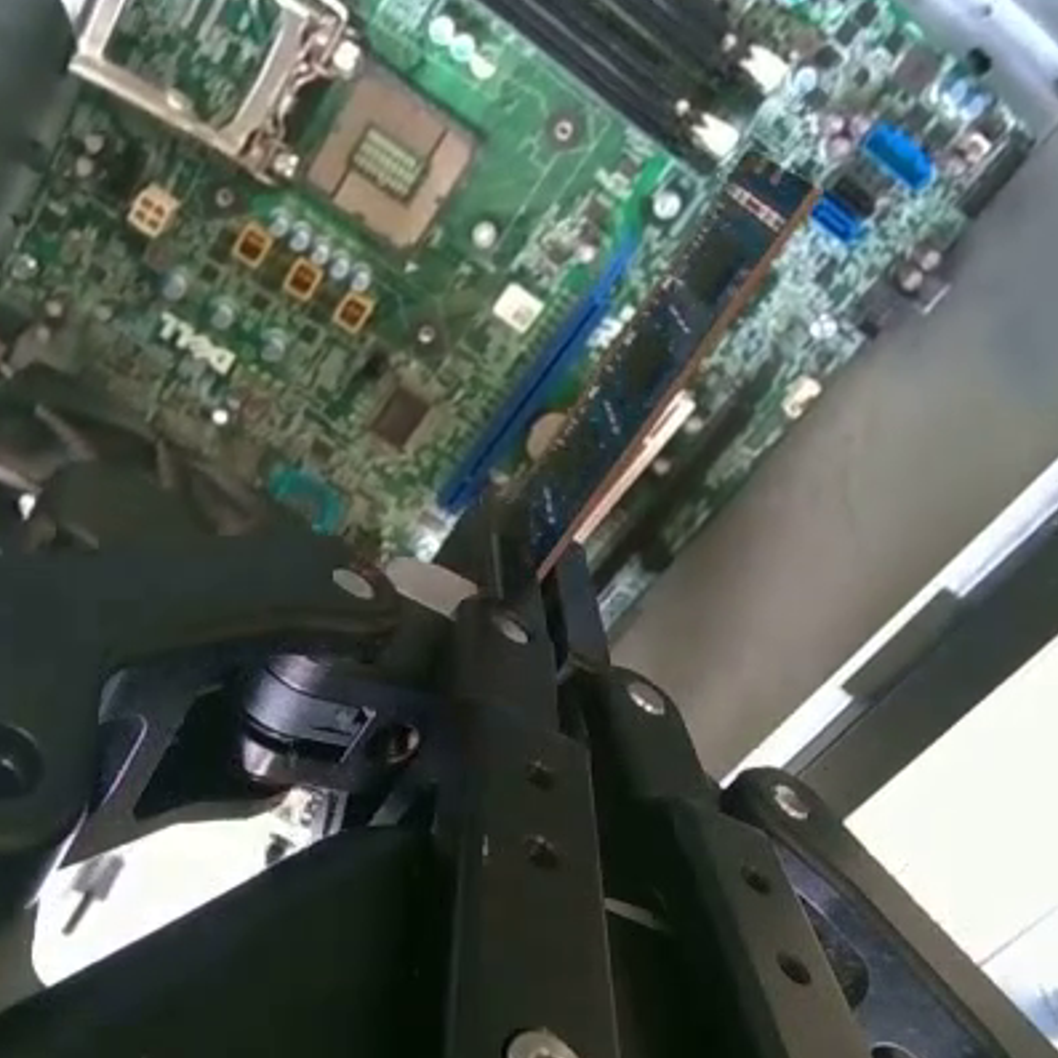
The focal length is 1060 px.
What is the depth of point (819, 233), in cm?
32.7
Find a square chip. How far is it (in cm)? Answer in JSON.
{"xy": [390, 161], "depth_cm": 31.8}
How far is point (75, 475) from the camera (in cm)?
27.1
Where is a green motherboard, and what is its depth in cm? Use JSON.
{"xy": [326, 305], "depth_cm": 34.1}
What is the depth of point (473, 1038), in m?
0.063
